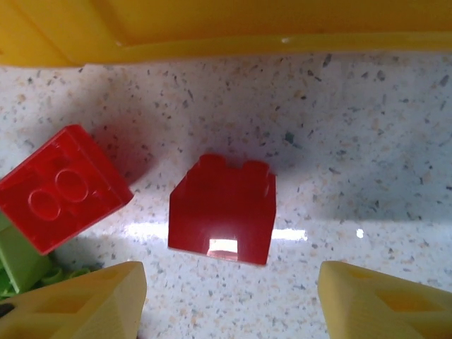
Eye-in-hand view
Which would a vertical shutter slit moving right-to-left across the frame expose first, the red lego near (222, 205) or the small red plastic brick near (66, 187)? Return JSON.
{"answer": "the red lego"}
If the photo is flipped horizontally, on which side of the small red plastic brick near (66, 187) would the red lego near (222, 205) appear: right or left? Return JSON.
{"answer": "left"}
